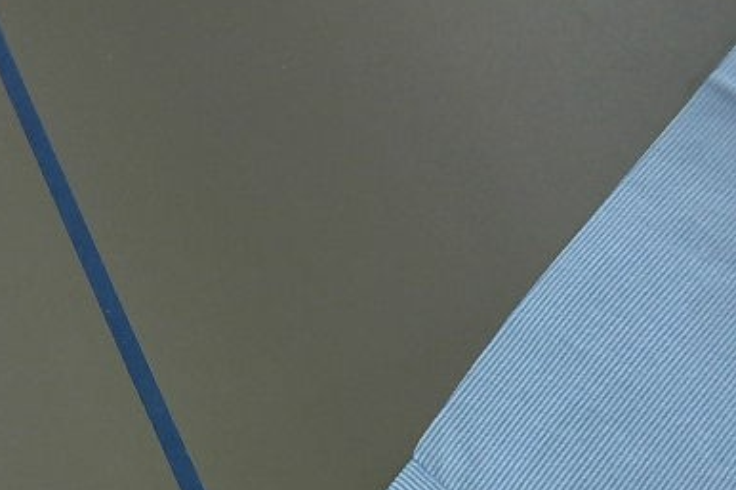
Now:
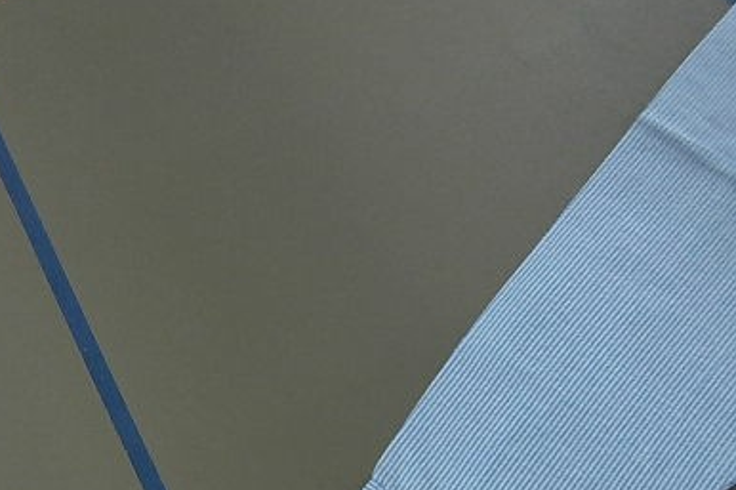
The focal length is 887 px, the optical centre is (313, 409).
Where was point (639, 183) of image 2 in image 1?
[706, 150]
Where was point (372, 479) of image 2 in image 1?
[413, 459]
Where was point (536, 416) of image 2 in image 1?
[590, 397]
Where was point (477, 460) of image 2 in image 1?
[525, 442]
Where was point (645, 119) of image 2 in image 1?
[714, 80]
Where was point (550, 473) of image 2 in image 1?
[603, 459]
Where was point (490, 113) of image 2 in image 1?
[548, 69]
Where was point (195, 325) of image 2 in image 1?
[226, 288]
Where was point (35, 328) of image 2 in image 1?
[54, 287]
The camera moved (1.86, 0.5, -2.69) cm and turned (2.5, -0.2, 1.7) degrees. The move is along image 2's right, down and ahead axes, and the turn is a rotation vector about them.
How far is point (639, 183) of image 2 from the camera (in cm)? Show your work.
Match in image 1: (706, 150)
Lens distortion: small
With the camera's turn undone = (706, 150) rotated by (-2.5, 0.2, -1.7) degrees = (698, 180)
Shift in x = 698 - 639 = 59 px
Pixels from centre = 698 - 313 = 385 px
Depth = (focal length * move right - pixels from centre * move ahead) / shift = (887 * 1.86 - 385 * (-2.69)) / 59 = (1649.82 - (-1035.65)) / 59 = 2685.47 / 59 = 45.5 cm
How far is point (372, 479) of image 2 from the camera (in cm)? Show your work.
Match in image 1: (413, 459)
Lens distortion: small
With the camera's turn undone = (413, 459) rotated by (-2.5, 0.2, -1.7) degrees = (418, 495)
Shift in x = 418 - 372 = 46 px
Pixels from centre = 418 - 313 = 105 px
Depth = (focal length * move right - pixels from centre * move ahead) / shift = (887 * 1.86 - 105 * (-2.69)) / 46 = (1649.82 - (-282.45)) / 46 = 1932.27 / 46 = 42.0 cm
